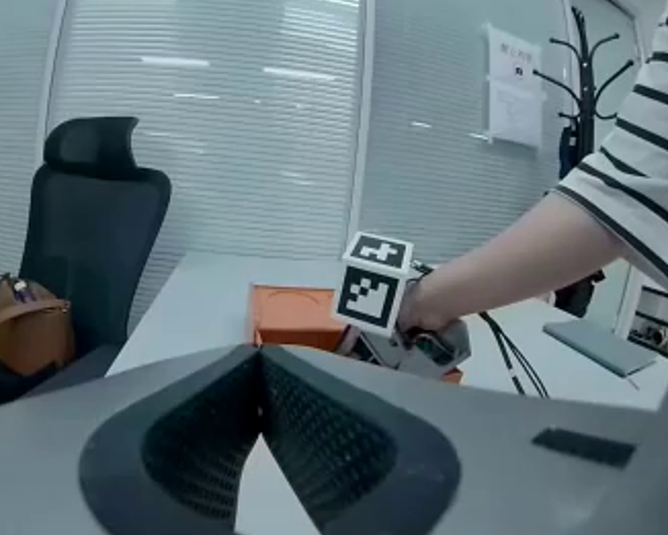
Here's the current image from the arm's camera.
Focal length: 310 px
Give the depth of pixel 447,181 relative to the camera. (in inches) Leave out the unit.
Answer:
45.5
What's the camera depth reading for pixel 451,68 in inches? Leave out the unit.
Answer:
40.8
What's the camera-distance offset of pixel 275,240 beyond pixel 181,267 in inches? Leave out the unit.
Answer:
9.9
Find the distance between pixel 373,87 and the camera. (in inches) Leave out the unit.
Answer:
38.2
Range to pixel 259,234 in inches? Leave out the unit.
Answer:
39.5
